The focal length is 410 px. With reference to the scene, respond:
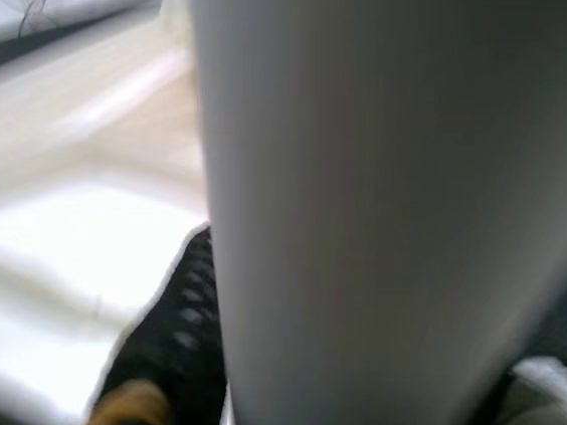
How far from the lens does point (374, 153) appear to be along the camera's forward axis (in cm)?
4.7

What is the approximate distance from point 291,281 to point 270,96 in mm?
27

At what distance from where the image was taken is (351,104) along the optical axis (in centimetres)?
4.5

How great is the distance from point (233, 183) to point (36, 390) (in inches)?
4.98

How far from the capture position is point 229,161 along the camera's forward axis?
0.058 metres

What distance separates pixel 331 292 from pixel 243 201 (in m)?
0.018

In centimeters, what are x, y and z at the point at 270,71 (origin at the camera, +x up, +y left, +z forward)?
(1.6, 0.1, 4.7)

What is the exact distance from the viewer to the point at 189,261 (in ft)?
0.235

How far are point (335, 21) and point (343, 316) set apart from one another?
0.130 feet

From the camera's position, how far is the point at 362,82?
0.043 metres

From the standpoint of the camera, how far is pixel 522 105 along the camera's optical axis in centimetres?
4.3

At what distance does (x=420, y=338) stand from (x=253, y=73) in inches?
1.76

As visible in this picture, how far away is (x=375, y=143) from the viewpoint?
0.046m

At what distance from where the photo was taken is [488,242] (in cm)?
5.3

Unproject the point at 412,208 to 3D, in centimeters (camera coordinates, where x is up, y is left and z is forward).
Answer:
(0.1, -1.6, 5.0)

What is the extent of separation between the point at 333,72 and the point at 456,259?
0.096ft

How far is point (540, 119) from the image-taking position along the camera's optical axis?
4.4 cm

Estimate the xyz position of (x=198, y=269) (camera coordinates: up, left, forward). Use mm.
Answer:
(-10, 14, 69)
